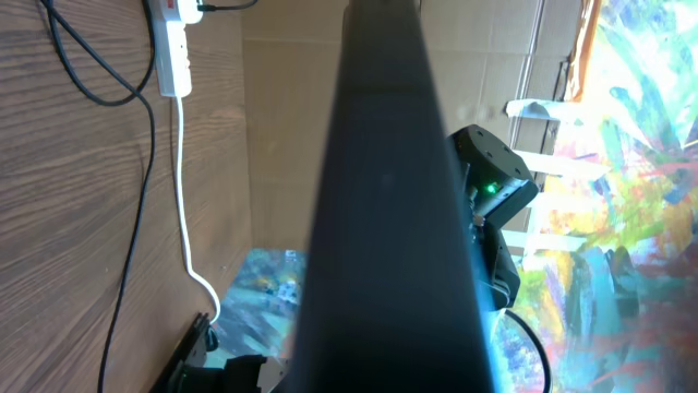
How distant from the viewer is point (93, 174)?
382 millimetres

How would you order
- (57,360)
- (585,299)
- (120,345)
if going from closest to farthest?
(57,360) → (120,345) → (585,299)

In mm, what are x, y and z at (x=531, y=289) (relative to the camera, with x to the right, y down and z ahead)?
(603, 307, 1170)

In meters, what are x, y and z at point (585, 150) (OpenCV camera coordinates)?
(0.678, -0.136, 1.013)

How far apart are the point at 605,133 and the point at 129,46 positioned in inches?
45.24

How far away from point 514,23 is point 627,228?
28.62 inches

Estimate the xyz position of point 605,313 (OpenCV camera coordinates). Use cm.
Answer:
(86.3, 39.4, 118.3)

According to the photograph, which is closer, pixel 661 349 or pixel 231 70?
pixel 231 70

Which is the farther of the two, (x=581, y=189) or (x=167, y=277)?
(x=581, y=189)

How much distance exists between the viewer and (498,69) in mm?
939

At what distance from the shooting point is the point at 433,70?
0.939m

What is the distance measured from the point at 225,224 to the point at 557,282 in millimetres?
1052

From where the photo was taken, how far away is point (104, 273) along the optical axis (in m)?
0.407

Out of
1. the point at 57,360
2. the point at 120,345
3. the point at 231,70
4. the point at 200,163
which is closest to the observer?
the point at 57,360

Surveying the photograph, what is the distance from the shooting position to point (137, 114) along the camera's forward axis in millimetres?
458

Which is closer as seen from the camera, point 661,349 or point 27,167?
point 27,167

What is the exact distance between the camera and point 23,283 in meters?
0.305

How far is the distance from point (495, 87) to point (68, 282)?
98.3cm

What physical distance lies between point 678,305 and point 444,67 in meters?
1.126

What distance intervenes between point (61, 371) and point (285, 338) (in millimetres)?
927

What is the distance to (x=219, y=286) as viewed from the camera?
2.620ft

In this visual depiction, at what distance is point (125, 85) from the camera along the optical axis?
428mm

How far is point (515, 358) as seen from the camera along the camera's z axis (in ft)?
4.090
